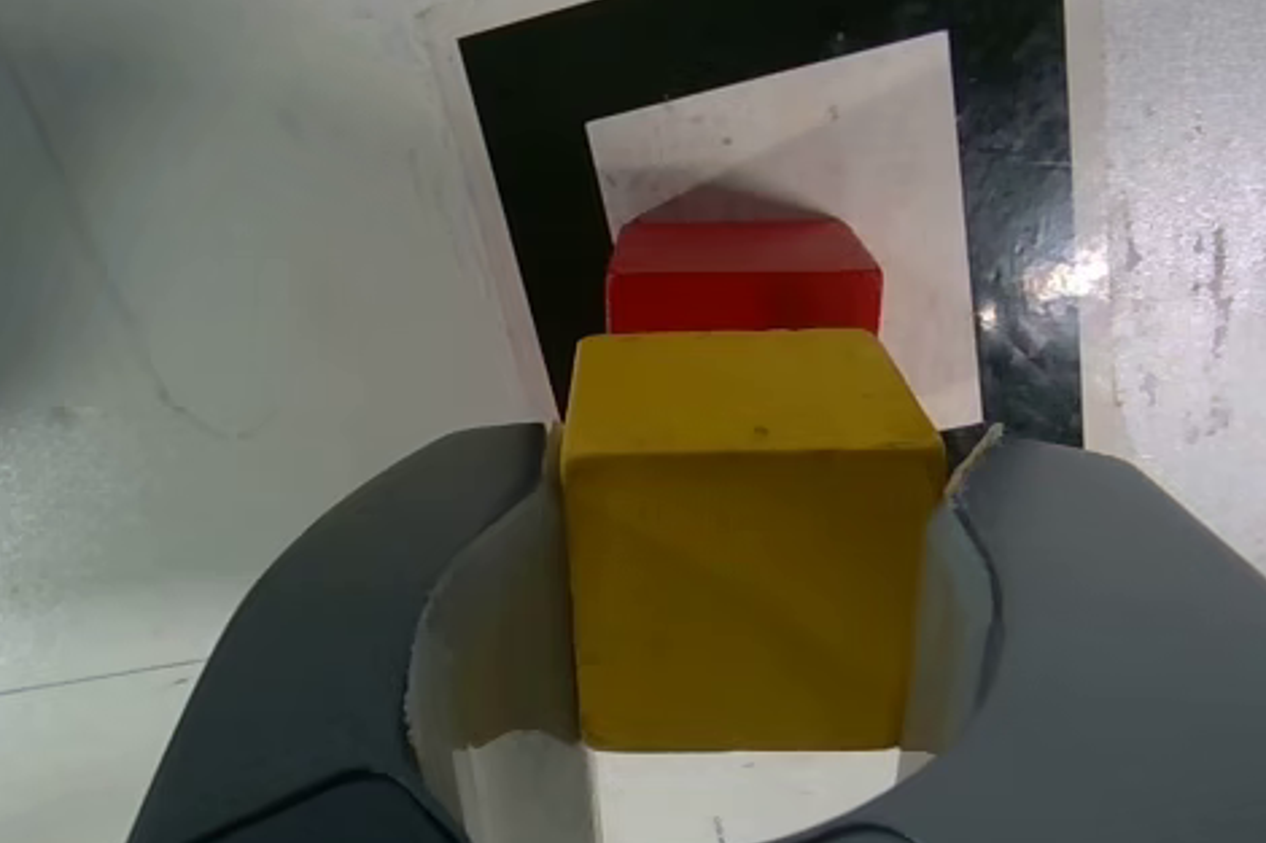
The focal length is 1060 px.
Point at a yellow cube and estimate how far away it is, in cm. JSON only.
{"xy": [752, 475], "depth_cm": 10.2}
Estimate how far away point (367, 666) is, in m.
0.083
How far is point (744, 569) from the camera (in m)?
0.106
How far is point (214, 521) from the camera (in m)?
0.226
